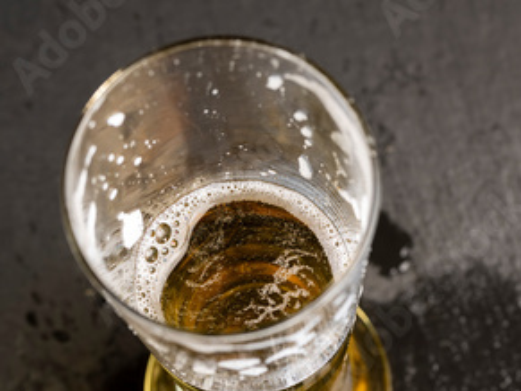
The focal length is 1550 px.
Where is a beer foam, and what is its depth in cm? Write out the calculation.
Pixel: (188, 216)
Opposite edges: (136, 255), (319, 208)
Span in pixels = √((319 - 136)² + (255 - 208)²) = 189 px
Physical span ≈ 5.0 cm
Distance from the camera = focal length × physical span / span in pixels = 1550 × 5.0 / 189 = 41.0 cm
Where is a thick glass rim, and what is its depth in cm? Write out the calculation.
Pixel: (310, 305)
Opposite edges: (120, 69), (321, 309)
Span in pixels = √((321 - 120)² + (309 - 69)²) = 313 px
Physical span ≈ 7.2 cm
Distance from the camera = focal length × physical span / span in pixels = 1550 × 7.2 / 313 = 35.7 cm
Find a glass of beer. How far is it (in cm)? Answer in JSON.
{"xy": [239, 264], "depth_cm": 42.1}
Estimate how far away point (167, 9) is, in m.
0.483
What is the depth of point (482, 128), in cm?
48.4
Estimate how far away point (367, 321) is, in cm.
47.1
